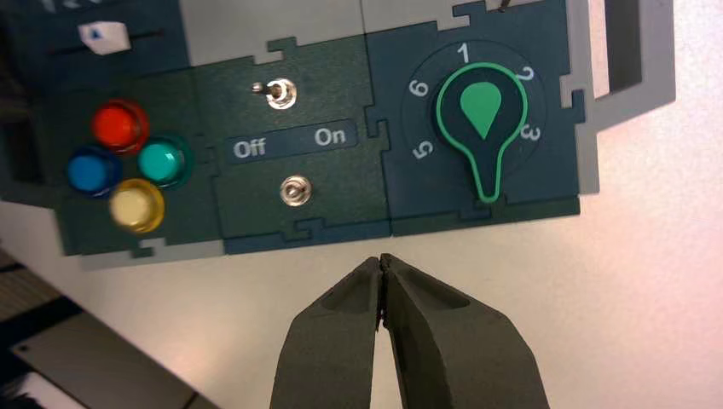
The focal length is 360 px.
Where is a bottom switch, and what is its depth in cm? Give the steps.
Pixel: (293, 192)
Endpoints: (280, 191), (311, 191)
Size in pixels = 311 − 280 = 31 px
True size ≈ 1.8 cm
Distance from the camera = focal length × true size ÷ size in pixels = 360 × 1.8 ÷ 31 = 20.9 cm
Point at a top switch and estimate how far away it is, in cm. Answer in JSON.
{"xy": [278, 93], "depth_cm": 19.5}
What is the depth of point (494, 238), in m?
0.26
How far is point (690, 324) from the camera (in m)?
0.26
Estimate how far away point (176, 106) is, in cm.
20.4
